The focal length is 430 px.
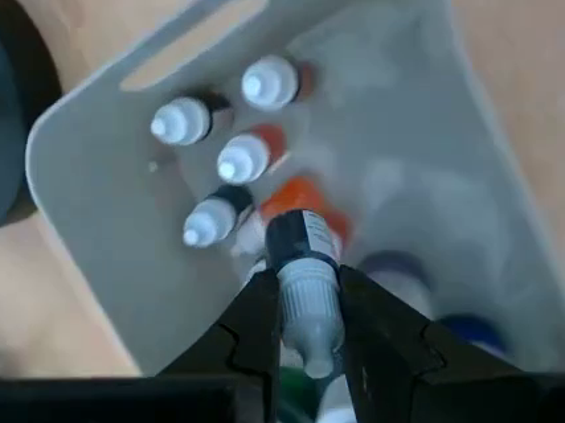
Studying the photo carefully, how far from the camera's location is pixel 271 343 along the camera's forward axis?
0.227ft

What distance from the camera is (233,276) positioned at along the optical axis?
215 mm

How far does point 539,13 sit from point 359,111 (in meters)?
0.069

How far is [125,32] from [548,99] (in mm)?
181

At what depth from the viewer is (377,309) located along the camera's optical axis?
0.082 meters

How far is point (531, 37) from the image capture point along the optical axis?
0.503 ft

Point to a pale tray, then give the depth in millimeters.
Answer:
(102, 136), 150 millimeters

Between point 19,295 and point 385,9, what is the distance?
27.8cm

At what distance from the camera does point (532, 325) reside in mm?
183

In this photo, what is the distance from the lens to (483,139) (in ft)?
0.547

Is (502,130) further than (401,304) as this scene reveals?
Yes

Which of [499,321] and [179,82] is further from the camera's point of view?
[499,321]

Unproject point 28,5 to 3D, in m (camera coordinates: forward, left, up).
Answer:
(0.208, 0.129, 0.104)

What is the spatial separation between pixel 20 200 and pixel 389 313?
0.217 m

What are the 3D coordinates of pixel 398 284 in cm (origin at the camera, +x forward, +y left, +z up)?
(19.2, -5.1, -3.2)

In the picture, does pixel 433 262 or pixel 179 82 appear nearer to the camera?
pixel 179 82

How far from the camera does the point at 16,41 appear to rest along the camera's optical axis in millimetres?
200

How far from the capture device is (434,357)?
2.52 inches
